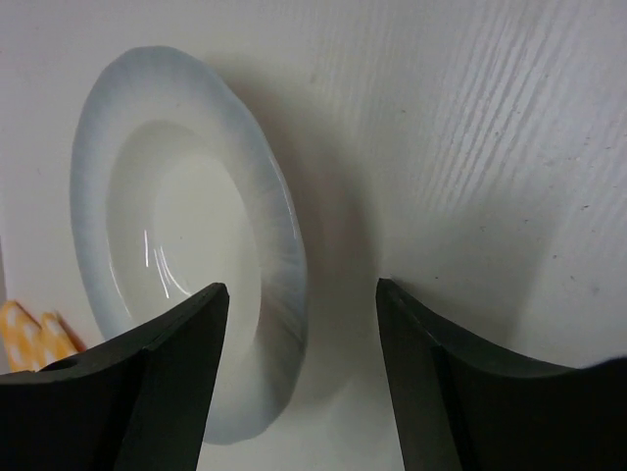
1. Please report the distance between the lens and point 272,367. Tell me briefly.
The camera is 15.7 cm from point 272,367.
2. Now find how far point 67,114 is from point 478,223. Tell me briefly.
Looks like 31.0 cm.
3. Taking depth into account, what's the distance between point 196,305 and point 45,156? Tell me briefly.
About 31.1 cm.
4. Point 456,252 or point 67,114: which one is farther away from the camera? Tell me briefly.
It's point 67,114.
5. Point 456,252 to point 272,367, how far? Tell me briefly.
That's roughly 8.4 cm.
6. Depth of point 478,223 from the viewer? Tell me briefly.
That's 12.6 cm.
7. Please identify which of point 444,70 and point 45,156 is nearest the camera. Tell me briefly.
The closer one is point 444,70.
